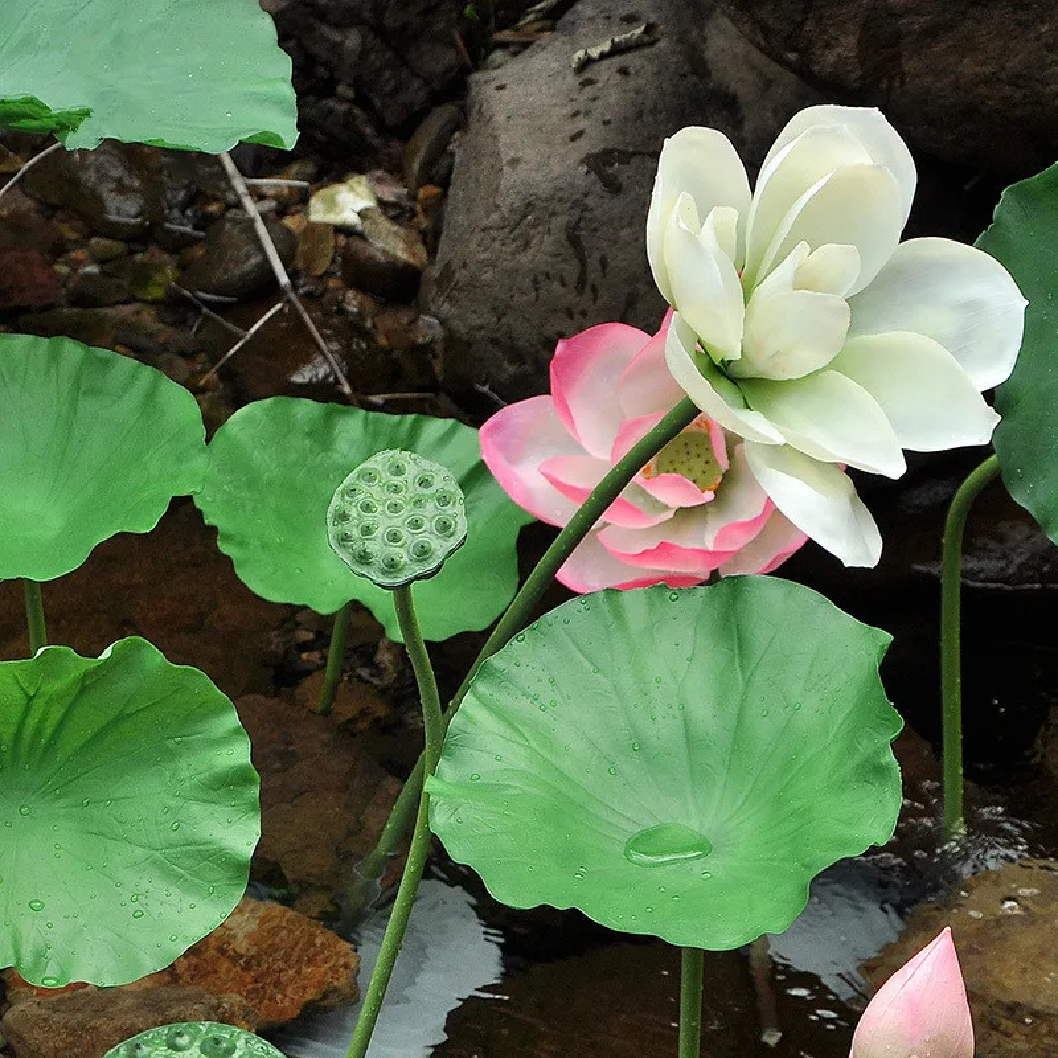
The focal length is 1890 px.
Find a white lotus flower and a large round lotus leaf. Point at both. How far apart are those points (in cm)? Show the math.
White lotus flower: pixel (825, 312), depth: about 92.5 cm
Large round lotus leaf: pixel (675, 759), depth: about 100.8 cm
Difference in the image plane: about 23.8 cm
Depth difference = 100.8 - 92.5 = 8.3 cm
Straight-line distance = sqrt(difference in the image plane^2 + depth difference^2) = sqrt(23.8^2 + 8.3^2) = 25.2 cm
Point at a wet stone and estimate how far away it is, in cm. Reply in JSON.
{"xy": [312, 798], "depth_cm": 125.1}
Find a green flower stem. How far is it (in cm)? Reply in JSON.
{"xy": [524, 612], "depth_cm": 106.2}
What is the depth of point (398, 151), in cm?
186.4
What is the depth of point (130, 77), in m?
1.14
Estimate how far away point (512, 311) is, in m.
1.54
